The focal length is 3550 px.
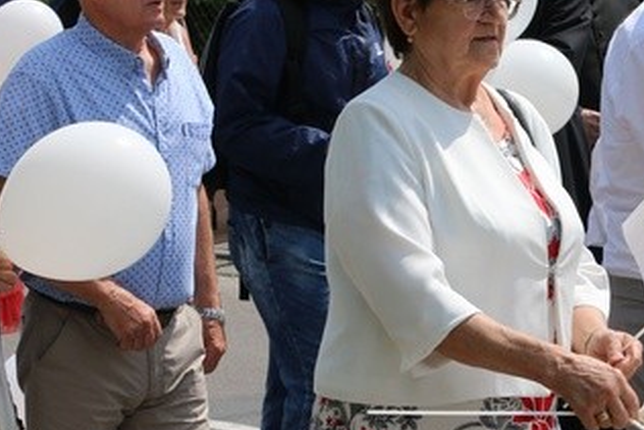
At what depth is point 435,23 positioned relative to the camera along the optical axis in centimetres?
661

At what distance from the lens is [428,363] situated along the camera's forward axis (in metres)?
6.48

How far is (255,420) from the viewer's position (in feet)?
49.0

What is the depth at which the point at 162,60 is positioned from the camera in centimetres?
893

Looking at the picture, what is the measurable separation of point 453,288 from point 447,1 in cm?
54

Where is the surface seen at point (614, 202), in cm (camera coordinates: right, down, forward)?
(65, -3, 794)

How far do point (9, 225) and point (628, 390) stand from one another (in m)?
1.56

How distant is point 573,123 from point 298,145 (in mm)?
1888

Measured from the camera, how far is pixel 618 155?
783 centimetres

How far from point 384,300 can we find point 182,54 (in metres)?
2.90

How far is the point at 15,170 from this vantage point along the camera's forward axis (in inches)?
292

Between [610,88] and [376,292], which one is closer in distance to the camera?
[376,292]

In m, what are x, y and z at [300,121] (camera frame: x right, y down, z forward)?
(-0.06, -0.28, 10.60)

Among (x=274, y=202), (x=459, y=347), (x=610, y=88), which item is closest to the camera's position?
(x=459, y=347)

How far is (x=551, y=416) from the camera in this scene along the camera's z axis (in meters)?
6.61

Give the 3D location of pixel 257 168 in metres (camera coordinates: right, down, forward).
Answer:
(-0.19, -0.14, 10.56)

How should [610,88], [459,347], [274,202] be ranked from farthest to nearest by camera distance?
[274,202]
[610,88]
[459,347]

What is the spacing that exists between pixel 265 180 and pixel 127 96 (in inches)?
79.6

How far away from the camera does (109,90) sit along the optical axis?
8.63 m

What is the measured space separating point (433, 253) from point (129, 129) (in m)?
1.88

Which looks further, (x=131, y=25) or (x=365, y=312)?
(x=131, y=25)

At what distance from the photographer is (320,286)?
420 inches

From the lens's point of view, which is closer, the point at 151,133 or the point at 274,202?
the point at 151,133
